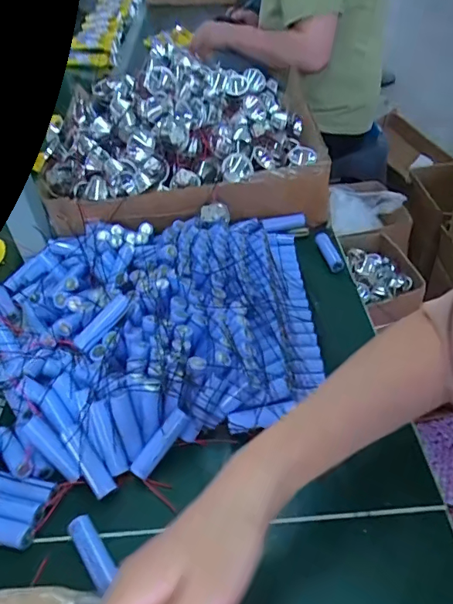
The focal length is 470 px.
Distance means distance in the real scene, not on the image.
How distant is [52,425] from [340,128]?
113.3 centimetres

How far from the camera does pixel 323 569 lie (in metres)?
0.35

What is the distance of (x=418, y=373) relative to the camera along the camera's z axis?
330mm

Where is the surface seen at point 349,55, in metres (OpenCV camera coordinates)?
(0.298, -0.596, 1.137)

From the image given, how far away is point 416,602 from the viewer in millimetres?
339

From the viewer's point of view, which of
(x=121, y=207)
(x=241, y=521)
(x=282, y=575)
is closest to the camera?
(x=241, y=521)

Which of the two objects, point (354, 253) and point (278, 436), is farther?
point (354, 253)

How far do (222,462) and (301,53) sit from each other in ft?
3.30

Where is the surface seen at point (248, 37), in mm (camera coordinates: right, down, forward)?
(54, -650, 1156)

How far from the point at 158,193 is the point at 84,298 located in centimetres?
21.6

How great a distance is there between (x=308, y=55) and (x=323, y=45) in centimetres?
3.9

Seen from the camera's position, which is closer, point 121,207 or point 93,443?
point 93,443

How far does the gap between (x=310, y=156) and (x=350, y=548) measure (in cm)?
54.1

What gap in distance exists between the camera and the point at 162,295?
0.49 meters

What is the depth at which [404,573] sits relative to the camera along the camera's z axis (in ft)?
1.15

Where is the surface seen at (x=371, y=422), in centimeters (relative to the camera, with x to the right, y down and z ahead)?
(9.7, 8.0, 31.5)

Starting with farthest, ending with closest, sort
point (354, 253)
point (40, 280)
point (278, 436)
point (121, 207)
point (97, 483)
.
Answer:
point (354, 253), point (121, 207), point (40, 280), point (97, 483), point (278, 436)

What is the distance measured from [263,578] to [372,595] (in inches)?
3.14

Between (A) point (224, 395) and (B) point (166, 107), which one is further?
(B) point (166, 107)

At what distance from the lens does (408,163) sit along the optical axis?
2.00m

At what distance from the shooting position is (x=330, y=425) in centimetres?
29.7

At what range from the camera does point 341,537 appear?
367 mm

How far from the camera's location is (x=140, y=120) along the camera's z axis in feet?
2.27
